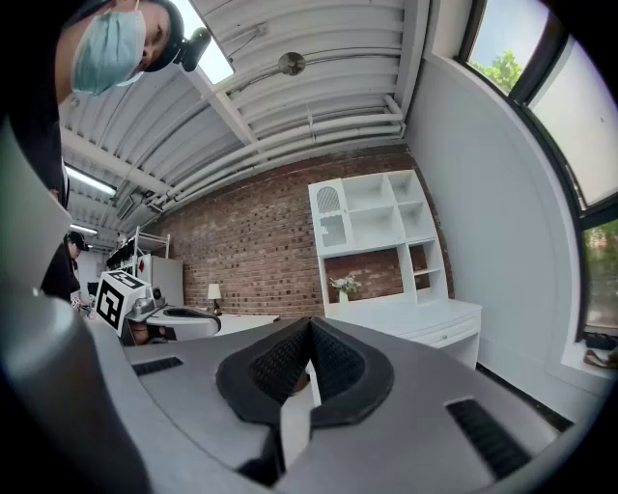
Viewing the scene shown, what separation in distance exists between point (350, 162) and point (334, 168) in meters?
0.206

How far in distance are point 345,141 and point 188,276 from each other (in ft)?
9.639

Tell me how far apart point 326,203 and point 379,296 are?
999mm

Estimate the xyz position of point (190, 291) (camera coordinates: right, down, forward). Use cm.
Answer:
(-185.7, 73.3, 184.5)

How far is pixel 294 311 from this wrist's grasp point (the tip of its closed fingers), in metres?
1.494

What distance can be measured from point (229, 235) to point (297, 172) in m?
1.229

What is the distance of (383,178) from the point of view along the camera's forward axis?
1.208 m

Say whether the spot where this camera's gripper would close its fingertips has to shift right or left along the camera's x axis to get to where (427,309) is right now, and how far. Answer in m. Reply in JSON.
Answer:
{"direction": "right", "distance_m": 0.833}

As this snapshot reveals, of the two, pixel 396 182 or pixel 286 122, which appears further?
pixel 286 122

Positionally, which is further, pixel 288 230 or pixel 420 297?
pixel 288 230

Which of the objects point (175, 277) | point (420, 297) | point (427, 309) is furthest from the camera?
point (175, 277)

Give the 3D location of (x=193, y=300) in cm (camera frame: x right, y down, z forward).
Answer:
(-177.5, 85.1, 180.2)

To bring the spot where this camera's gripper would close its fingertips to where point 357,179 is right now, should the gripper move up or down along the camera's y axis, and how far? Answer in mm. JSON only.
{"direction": "up", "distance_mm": 649}

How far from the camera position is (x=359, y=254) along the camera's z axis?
1398 mm

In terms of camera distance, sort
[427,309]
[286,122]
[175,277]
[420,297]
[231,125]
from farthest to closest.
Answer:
[175,277]
[286,122]
[231,125]
[420,297]
[427,309]

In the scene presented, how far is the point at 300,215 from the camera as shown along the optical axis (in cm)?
161.6

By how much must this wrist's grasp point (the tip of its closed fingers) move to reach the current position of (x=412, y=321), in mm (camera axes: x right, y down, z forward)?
(623, 413, 612)

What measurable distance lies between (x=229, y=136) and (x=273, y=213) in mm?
1313

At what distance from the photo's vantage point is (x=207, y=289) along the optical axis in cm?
176.8

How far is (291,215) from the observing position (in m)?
1.645

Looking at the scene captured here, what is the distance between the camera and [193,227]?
6.769 ft

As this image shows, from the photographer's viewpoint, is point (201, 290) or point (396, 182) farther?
point (201, 290)

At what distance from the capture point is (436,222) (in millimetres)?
1255

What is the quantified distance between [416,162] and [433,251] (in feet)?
3.812

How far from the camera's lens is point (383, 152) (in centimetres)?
154.6

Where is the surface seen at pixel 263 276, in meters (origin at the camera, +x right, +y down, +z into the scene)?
(-0.536, 0.360, 1.595)

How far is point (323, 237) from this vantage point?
1176 millimetres
